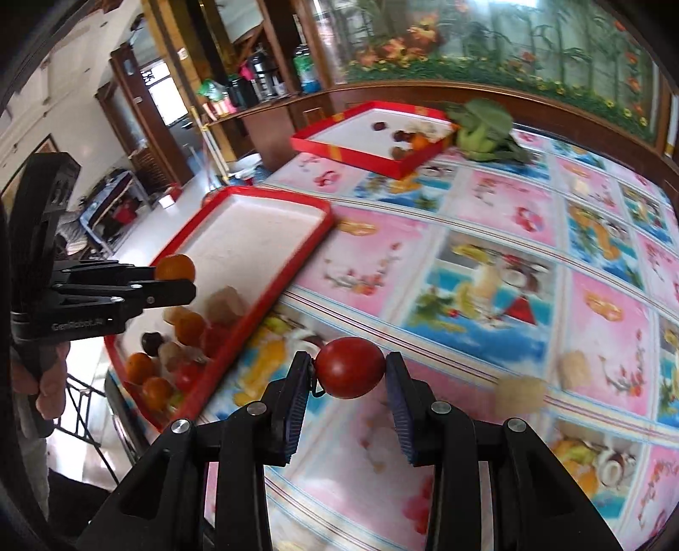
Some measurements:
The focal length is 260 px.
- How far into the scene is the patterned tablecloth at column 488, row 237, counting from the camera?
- About 239 mm.
